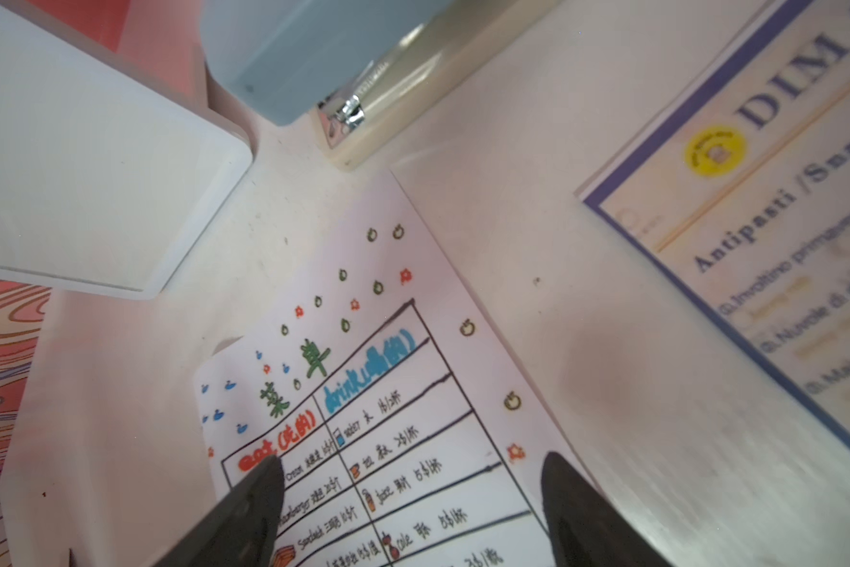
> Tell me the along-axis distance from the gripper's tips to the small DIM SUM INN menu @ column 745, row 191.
2.9 centimeters
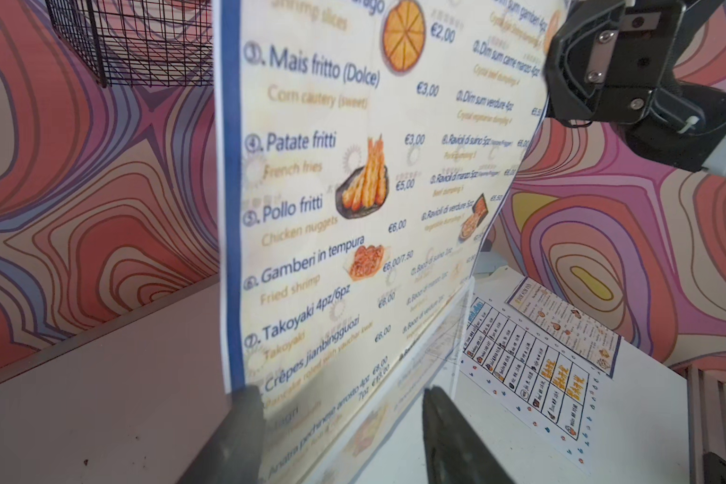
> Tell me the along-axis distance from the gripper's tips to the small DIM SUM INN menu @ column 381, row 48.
4.4 centimeters
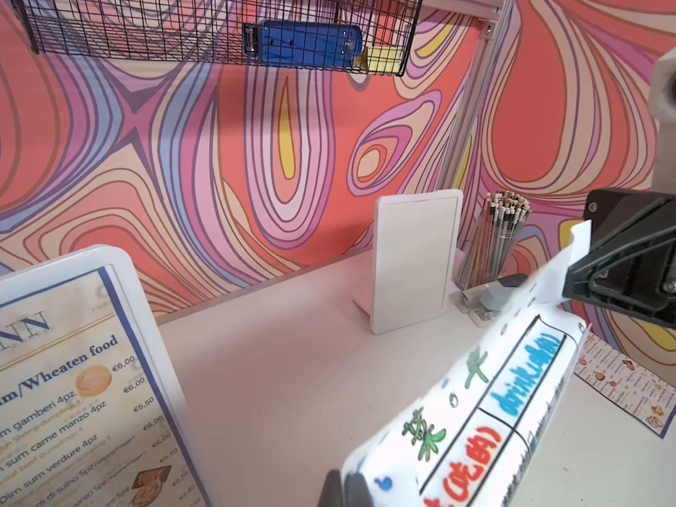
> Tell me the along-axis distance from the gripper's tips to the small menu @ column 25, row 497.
6.1 centimeters
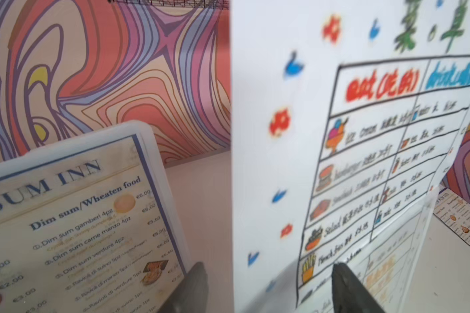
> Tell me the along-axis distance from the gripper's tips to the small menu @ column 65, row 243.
7.5 centimeters
